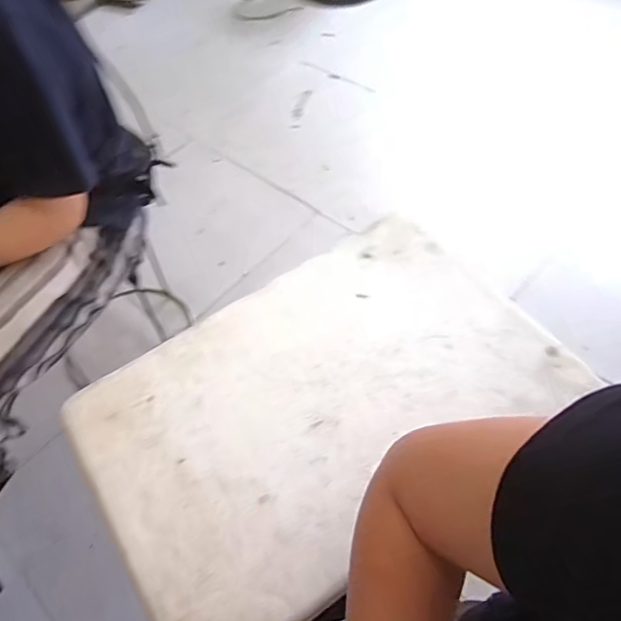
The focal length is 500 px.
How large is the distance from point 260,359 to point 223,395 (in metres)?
0.052

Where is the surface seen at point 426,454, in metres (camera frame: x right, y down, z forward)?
(0.070, 0.089, 0.316)

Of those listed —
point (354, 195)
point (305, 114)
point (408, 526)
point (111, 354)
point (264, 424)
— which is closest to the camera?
point (408, 526)

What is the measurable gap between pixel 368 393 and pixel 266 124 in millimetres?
1591

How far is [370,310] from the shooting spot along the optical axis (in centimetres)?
54.2

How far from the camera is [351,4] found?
95.95 inches

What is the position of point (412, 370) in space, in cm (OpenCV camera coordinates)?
(9.8, 6.0, 50.2)

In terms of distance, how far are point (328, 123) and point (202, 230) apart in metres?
0.638

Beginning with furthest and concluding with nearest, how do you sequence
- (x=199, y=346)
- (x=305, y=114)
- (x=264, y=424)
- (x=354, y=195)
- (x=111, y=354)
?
(x=305, y=114) > (x=354, y=195) > (x=111, y=354) > (x=199, y=346) > (x=264, y=424)

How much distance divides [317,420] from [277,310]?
0.419ft

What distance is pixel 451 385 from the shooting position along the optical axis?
0.493m

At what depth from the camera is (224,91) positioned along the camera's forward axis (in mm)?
1927

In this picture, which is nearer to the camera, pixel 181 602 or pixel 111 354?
pixel 181 602

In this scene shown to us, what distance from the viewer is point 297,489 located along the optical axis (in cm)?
43.5

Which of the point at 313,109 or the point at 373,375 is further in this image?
the point at 313,109

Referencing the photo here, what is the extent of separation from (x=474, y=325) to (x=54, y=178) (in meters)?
0.522

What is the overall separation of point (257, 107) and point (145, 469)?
1.703 metres

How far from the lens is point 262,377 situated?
495mm

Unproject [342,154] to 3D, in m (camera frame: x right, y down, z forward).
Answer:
(0.107, -0.560, 1.837)

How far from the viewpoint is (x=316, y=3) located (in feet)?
7.602

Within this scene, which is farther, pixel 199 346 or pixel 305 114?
pixel 305 114

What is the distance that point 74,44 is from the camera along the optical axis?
625 millimetres

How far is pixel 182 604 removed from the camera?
38.6cm
